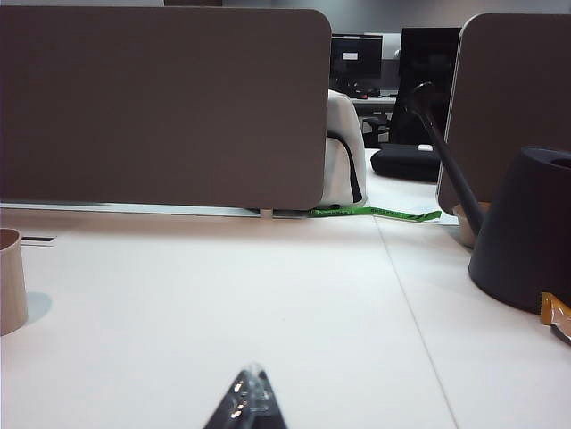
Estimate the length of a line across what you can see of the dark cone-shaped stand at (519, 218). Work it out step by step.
Actual size ≈ 18.1 cm
Edge pixels: (519, 152), (519, 308)
Size in the image = 308 - 152 = 156 px
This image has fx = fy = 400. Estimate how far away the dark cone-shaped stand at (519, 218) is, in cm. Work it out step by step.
Distance = focal length · actual size / size in the image = 400 · 18.1 / 156 = 46.4 cm
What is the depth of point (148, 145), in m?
0.688
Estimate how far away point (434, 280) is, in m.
0.530
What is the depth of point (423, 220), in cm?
73.7
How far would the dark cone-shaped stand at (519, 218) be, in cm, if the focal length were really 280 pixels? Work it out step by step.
Distance = focal length · actual size / size in the image = 280 · 18.1 / 156 = 32.5 cm
